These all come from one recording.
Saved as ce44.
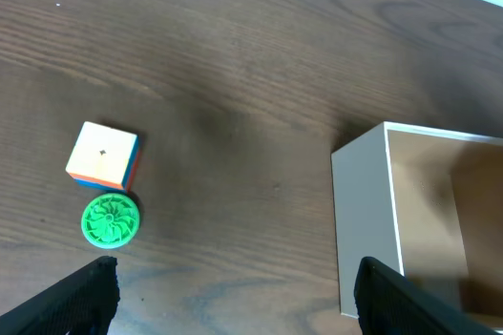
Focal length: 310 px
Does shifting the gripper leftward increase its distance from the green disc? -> no
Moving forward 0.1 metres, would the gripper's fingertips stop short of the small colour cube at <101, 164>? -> yes
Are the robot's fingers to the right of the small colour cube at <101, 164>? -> yes
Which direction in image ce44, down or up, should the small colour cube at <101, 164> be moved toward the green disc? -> down
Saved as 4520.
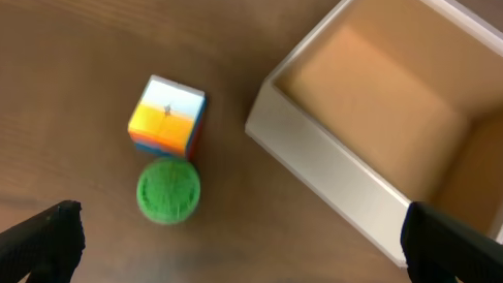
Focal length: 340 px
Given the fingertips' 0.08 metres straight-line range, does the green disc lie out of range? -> yes
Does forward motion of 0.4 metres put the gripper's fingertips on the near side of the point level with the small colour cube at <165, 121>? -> no
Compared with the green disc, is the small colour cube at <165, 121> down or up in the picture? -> up
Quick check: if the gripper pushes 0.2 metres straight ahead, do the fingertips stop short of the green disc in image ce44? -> no
